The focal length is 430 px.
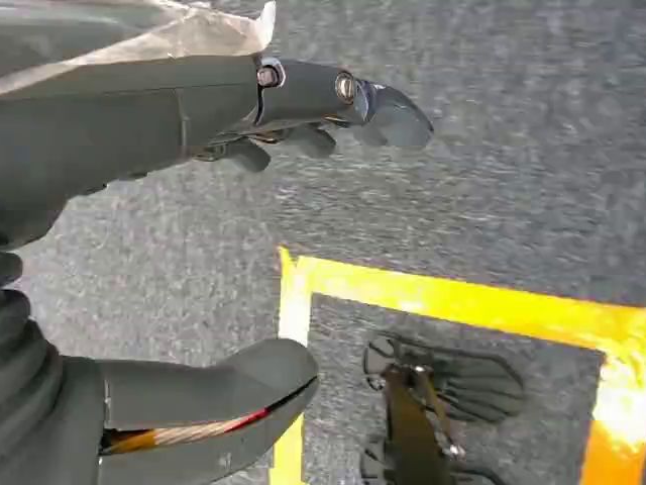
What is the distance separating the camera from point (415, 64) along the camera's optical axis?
2.062 feet

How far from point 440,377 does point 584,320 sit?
8.27 inches

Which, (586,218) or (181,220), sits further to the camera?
(181,220)

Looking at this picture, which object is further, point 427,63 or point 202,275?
point 202,275

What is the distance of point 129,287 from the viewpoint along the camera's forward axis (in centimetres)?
102.8

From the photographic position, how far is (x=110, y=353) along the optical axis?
1.102m

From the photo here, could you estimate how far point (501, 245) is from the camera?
0.596 meters

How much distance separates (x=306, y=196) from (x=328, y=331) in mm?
238

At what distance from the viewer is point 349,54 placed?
0.678m

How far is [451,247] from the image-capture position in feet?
2.070

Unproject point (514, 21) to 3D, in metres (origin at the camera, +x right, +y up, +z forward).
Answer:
(0.248, 0.287, 0.560)

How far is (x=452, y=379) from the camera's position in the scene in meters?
0.634

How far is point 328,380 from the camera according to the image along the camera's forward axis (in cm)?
76.6

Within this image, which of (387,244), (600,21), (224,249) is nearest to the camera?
(600,21)

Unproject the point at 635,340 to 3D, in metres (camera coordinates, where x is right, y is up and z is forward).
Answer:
(0.387, -0.121, 0.532)

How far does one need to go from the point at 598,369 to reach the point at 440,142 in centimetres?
36.5

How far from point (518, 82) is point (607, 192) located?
17.9 centimetres

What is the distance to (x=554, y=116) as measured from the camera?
54.8 centimetres

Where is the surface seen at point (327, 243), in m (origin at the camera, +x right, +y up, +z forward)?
(0.007, -0.001, 0.737)

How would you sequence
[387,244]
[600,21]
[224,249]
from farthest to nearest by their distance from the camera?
1. [224,249]
2. [387,244]
3. [600,21]

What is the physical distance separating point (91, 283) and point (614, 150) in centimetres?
113.7

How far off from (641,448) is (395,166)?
0.491 meters
